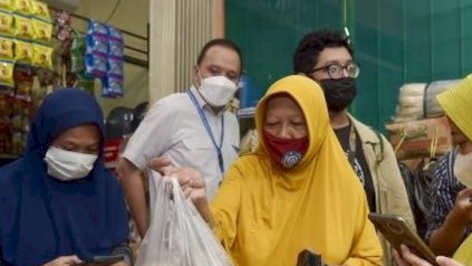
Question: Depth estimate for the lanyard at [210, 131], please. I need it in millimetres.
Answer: About 2002 mm.

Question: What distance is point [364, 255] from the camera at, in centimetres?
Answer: About 147.1 cm.

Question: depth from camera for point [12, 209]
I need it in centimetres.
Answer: About 146.6 cm.

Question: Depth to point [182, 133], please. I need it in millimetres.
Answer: About 1965 mm.

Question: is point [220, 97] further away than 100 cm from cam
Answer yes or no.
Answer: Yes.

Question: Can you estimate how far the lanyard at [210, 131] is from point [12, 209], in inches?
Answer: About 27.1 in.

